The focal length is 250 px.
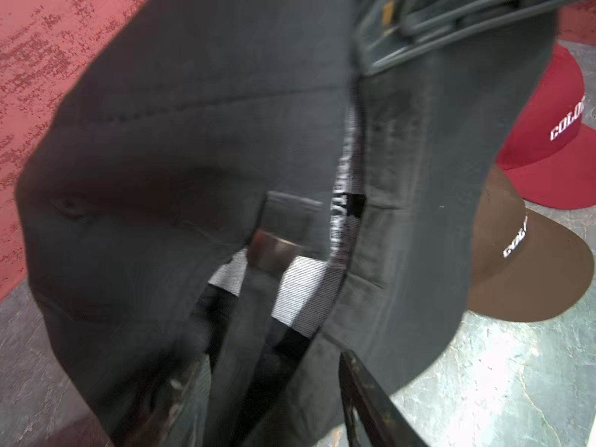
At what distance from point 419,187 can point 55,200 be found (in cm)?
14.6

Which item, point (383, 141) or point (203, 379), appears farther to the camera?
point (383, 141)

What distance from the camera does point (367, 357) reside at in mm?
131

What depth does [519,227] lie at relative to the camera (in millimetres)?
276

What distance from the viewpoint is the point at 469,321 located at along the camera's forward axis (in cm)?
32.0

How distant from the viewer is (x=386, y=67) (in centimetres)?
7.9

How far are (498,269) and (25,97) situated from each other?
62.4cm

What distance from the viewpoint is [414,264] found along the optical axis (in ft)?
0.452

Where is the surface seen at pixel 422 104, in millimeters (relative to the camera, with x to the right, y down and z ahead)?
(47, -42, 101)

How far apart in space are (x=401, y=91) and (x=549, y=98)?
35.4cm

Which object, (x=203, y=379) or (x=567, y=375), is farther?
(x=567, y=375)

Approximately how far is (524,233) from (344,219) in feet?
0.866

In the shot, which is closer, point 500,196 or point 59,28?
point 500,196

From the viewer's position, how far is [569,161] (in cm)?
37.7

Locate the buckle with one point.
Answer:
(273,248)

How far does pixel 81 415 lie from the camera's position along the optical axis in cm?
29.9

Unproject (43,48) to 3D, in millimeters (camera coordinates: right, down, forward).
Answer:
(-337, -217, 298)

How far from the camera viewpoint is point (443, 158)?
0.399 feet
